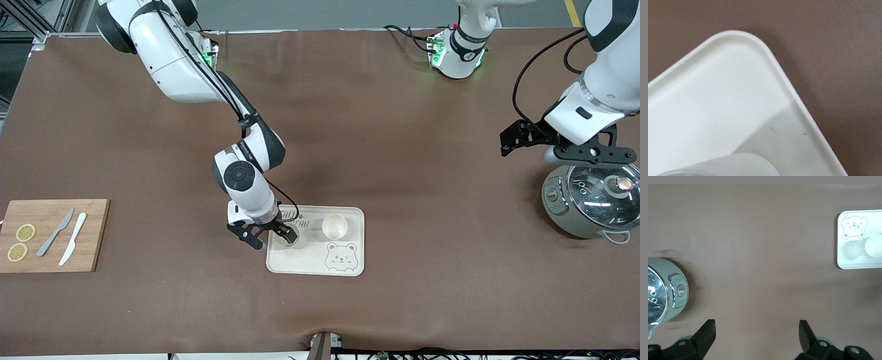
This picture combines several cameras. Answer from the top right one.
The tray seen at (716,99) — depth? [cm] 21.7
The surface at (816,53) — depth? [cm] 20.0
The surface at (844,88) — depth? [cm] 19.5
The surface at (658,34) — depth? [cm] 23.2
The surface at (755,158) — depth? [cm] 19.8
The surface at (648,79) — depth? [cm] 23.4
